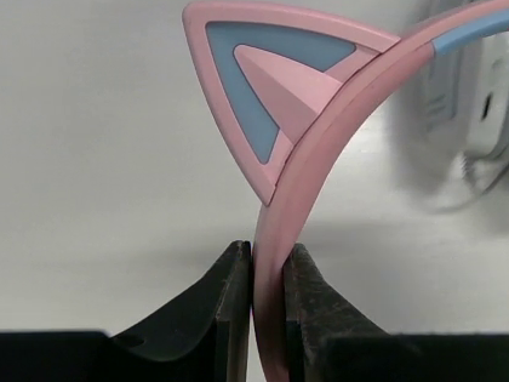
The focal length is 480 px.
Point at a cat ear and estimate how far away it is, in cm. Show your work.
Position in the image: (272, 62)
Endpoints: (188, 6), (320, 112)
Size in the image = sqrt((320 - 188)^2 + (112 - 6)^2) = 169 px
Real size ≈ 4.0 cm
Depth = focal length * real size / size in the image = 480 * 4.0 / 169 = 11.4 cm
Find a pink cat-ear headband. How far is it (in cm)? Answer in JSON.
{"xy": [292, 78], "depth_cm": 11.6}
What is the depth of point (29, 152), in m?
0.326
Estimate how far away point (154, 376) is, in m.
0.045
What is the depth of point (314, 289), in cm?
10.2
